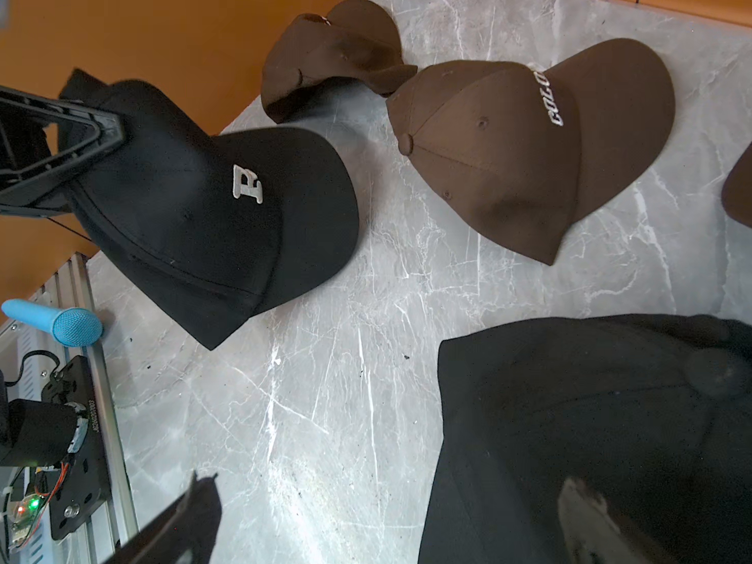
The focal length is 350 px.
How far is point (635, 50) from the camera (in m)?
0.294
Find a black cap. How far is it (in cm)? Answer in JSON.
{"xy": [220, 254], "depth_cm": 28.3}
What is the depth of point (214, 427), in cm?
34.4
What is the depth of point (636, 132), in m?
0.285
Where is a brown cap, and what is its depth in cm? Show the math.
Location: (523, 144)
Edge pixels: (484, 61), (616, 193)
Size in the image = sqrt((616 - 484)**2 + (193 - 61)**2) = 187 px
Physical size ~ 14.9 cm
Depth = focal length * physical size / size in the image = 350 * 14.9 / 187 = 27.9 cm
